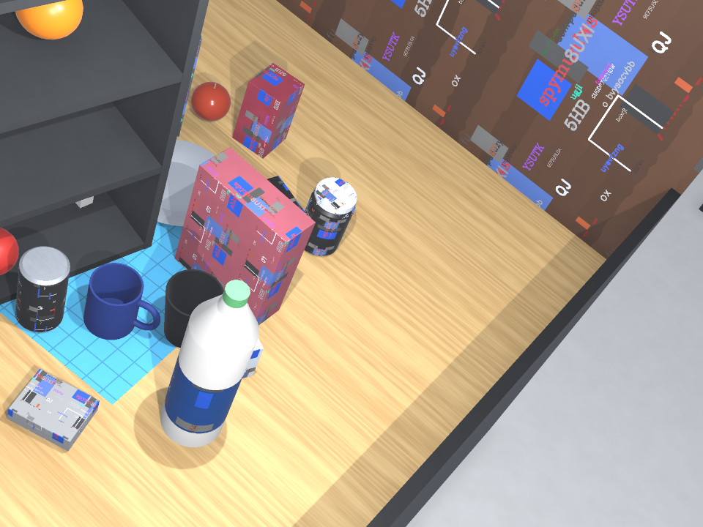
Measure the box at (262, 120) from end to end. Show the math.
Real size ≈ 15.4 cm
Endpoints: (252, 151), (281, 68)
Apparent size = √((281 - 252)² + (151 - 68)²) = 88 px
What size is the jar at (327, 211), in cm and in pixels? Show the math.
Real size ≈ 13.3 cm
Endpoints: (310, 252), (342, 180)
Apparent size = √((342 - 310)² + (252 - 180)²) = 79 px
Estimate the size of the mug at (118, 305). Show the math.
Real size ≈ 10.8 cm
Endpoints: (107, 263), (126, 335)
Apparent size = √((126 - 107)² + (335 - 263)²) = 74 px
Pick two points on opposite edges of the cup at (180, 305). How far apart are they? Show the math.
Real size ≈ 9.9 cm
Endpoints: (164, 326), (206, 272)
Apparent size = √((206 - 164)² + (326 - 272)²) = 68 px
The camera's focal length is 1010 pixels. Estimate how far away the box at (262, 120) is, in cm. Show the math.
Depth = focal length × real size / apparent size = 1010 × 15.4 / 88 = 176.8 cm
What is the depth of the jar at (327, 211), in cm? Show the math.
Depth = focal length × real size / apparent size = 1010 × 13.3 / 79 = 170.0 cm
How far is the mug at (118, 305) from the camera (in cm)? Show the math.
Depth = focal length × real size / apparent size = 1010 × 10.8 / 74 = 147.4 cm
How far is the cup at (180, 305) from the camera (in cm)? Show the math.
Depth = focal length × real size / apparent size = 1010 × 9.9 / 68 = 147.0 cm
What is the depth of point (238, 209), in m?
1.416
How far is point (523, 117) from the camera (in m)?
1.834
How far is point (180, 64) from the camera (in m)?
1.300
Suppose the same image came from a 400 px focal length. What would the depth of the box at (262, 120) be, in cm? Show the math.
Depth = focal length × real size / apparent size = 400 × 15.4 / 88 = 70.0 cm
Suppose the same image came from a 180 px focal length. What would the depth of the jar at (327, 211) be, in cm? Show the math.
Depth = focal length × real size / apparent size = 180 × 13.3 / 79 = 30.3 cm
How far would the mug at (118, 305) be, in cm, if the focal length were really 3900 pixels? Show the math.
Depth = focal length × real size / apparent size = 3900 × 10.8 / 74 = 569.2 cm
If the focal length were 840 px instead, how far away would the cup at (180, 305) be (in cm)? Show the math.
Depth = focal length × real size / apparent size = 840 × 9.9 / 68 = 122.3 cm
